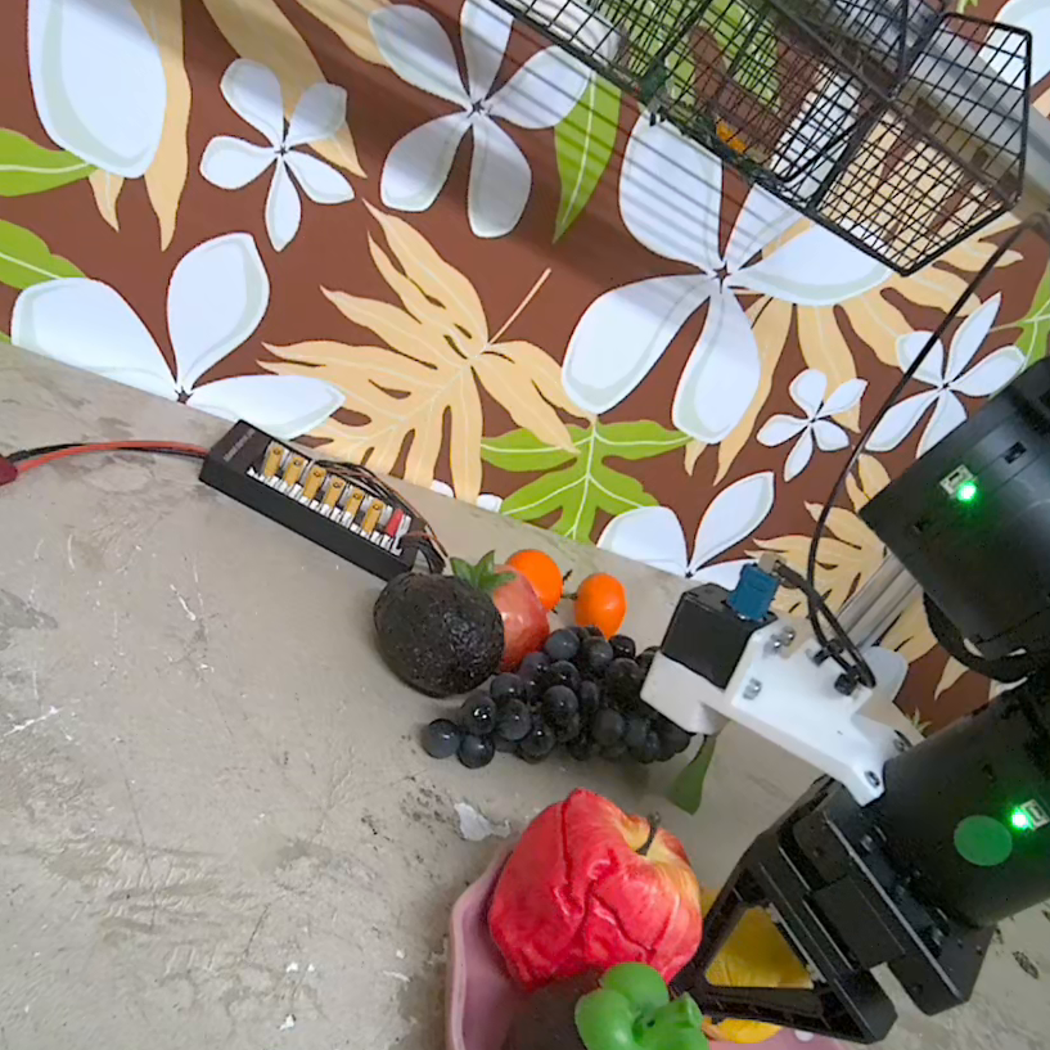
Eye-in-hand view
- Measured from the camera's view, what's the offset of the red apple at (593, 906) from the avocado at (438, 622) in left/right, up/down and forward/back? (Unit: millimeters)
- right 47 millimetres, down 95 millimetres, back 134 millimetres
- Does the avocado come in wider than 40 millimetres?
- yes
